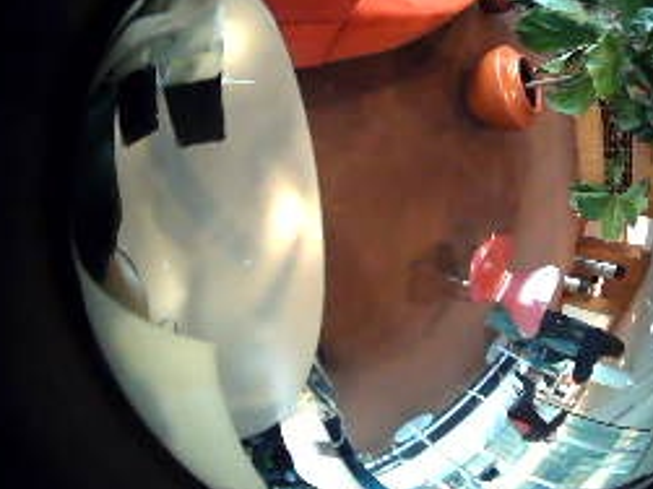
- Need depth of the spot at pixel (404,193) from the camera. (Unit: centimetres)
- About 110.2 centimetres.
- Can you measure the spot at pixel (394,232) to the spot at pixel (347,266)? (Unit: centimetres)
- About 34.8 centimetres.
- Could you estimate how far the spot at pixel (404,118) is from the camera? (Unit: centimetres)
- About 96.1 centimetres.
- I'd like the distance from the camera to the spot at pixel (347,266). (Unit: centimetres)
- About 115.7 centimetres.
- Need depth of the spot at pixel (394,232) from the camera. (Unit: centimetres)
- About 116.0 centimetres.
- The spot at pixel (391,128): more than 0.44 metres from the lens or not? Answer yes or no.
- Yes.
